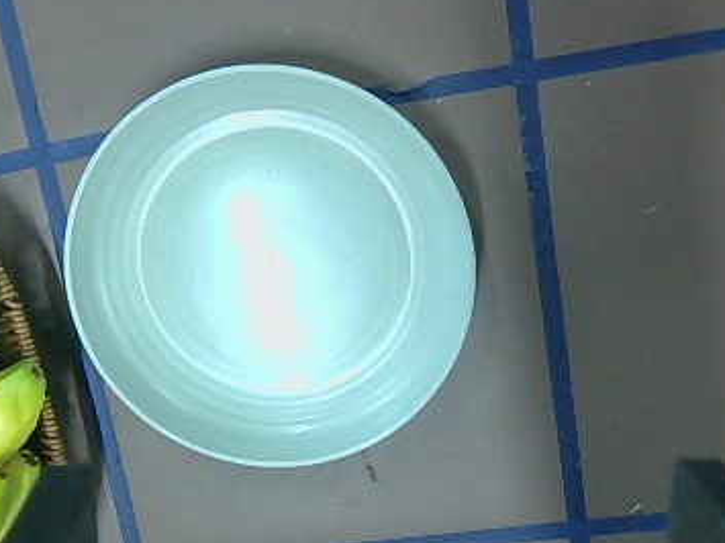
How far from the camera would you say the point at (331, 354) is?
47.5 cm.
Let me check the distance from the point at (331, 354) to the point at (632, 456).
16.0 cm.
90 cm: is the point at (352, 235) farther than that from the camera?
No.
